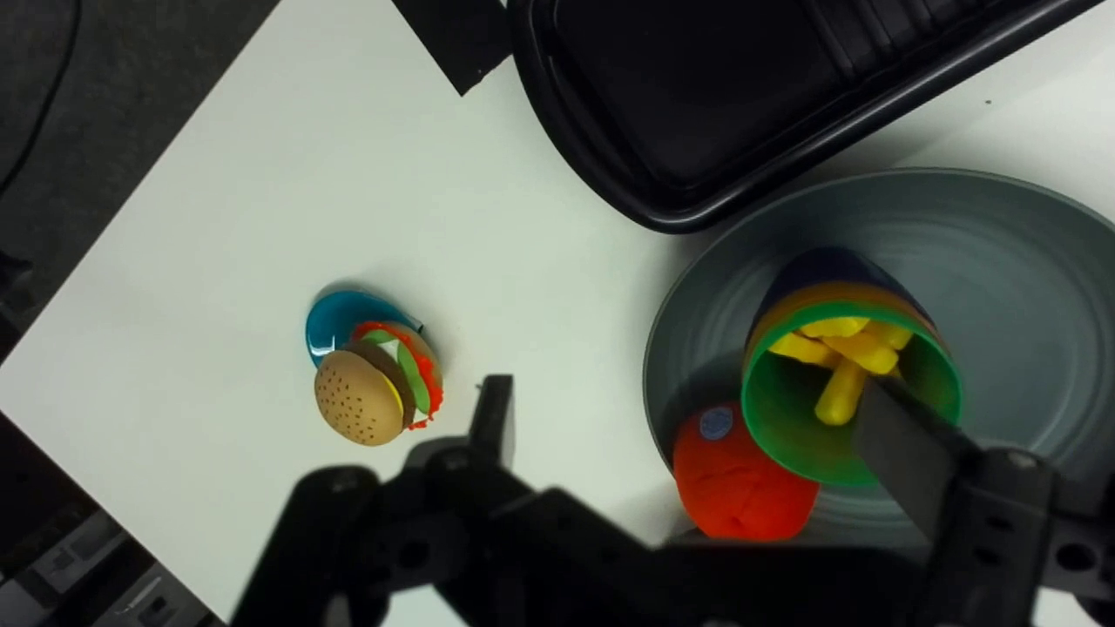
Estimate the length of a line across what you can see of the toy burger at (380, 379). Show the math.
Real size: about 7.9 cm
Edge pixels: (318, 405), (435, 357)
Size in the image = sqrt((435 - 318)^2 + (405 - 357)^2) = 126 px
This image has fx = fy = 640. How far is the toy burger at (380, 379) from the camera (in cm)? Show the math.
Depth = focal length * real size / size in the image = 640 * 7.9 / 126 = 40.1 cm
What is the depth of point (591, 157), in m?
0.329
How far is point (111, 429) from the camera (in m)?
0.612
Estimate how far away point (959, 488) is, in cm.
10.3
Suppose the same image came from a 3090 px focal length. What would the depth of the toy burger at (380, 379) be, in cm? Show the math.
Depth = focal length * real size / size in the image = 3090 * 7.9 / 126 = 193.7 cm
